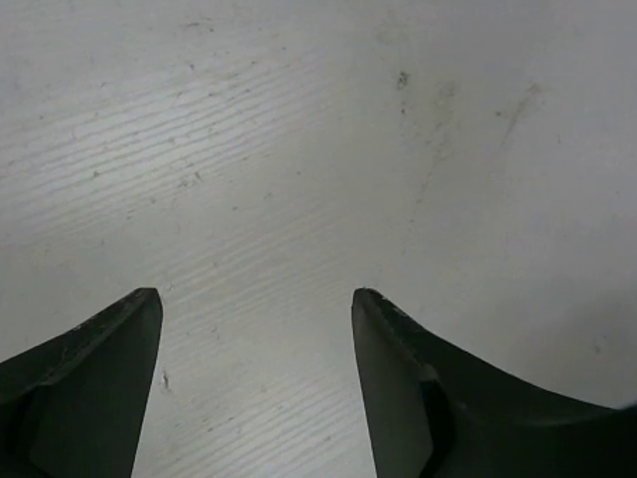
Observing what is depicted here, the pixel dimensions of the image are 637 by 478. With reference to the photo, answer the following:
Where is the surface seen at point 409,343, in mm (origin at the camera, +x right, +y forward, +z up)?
(16, 102, -19)

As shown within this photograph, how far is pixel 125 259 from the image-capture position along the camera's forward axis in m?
0.226

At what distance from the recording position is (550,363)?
333 mm

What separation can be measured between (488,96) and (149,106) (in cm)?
19.9

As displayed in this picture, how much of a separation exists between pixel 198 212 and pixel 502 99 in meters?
0.201

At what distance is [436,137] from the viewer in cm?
31.0

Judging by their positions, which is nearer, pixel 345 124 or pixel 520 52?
pixel 345 124

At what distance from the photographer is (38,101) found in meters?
0.215

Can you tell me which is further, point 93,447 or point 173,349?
point 173,349

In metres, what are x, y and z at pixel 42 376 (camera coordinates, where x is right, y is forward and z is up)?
(-0.044, 0.083, -0.022)

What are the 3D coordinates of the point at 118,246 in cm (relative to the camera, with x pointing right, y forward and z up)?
(-8.4, 22.5, -0.3)

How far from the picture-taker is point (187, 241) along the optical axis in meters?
0.239

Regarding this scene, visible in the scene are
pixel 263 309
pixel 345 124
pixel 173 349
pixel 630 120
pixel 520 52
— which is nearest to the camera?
pixel 173 349

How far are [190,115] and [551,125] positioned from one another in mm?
230

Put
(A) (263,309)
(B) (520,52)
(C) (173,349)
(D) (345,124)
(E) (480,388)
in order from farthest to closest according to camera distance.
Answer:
(B) (520,52) > (D) (345,124) > (A) (263,309) > (C) (173,349) > (E) (480,388)

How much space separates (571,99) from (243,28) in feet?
0.730

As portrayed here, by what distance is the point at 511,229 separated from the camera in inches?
12.94

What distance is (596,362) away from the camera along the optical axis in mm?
351

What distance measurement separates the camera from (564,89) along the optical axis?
1.187 feet

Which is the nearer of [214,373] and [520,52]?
[214,373]

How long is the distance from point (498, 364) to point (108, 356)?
258mm

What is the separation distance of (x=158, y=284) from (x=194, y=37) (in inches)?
4.54

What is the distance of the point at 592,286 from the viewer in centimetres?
35.6
